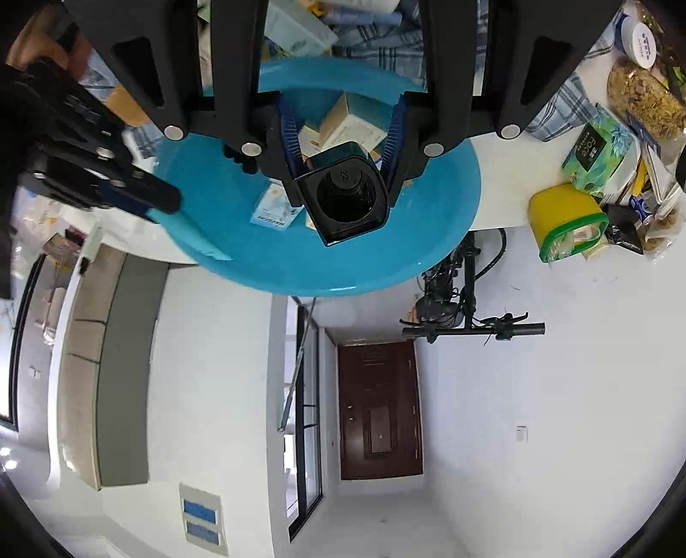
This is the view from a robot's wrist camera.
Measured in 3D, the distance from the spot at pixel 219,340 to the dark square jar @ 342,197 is 162 cm.
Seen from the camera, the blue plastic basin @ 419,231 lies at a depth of 33 cm.
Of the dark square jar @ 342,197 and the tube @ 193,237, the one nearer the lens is the dark square jar.
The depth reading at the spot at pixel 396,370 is 376 cm.
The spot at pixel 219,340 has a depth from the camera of 146 cm.
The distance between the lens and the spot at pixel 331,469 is 269 cm.
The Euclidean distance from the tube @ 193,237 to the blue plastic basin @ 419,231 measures 26 cm.
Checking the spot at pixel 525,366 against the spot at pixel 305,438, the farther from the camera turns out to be the spot at pixel 305,438.
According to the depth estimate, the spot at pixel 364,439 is 329 cm from the camera.
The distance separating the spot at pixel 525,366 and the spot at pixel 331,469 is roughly 298 cm.
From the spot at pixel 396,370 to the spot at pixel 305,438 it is 198 cm.
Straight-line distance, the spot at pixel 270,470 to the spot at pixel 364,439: 271 cm.
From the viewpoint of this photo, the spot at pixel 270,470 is 109 cm away.
